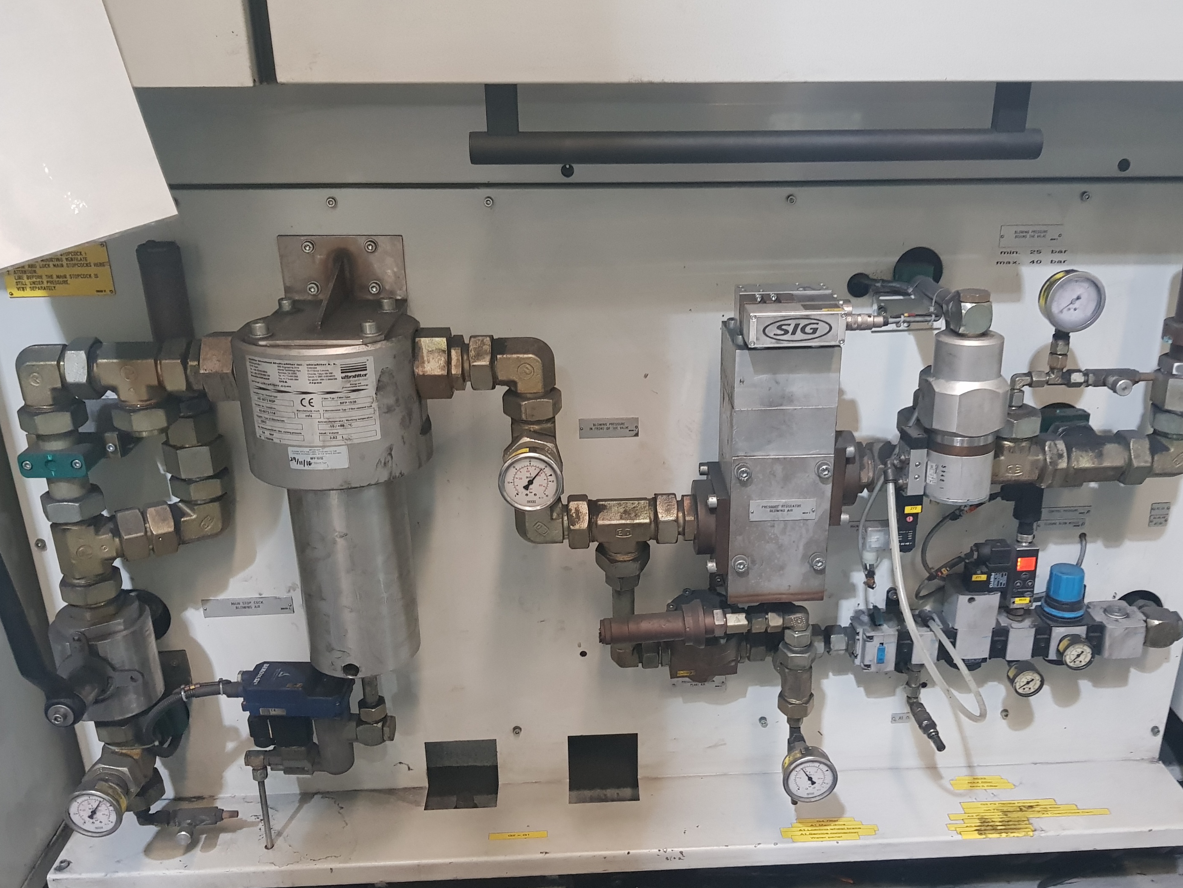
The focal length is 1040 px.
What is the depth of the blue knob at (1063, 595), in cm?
137.7
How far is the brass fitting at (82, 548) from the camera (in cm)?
119.6
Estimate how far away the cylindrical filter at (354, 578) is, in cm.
123.9
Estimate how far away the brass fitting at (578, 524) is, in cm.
122.1
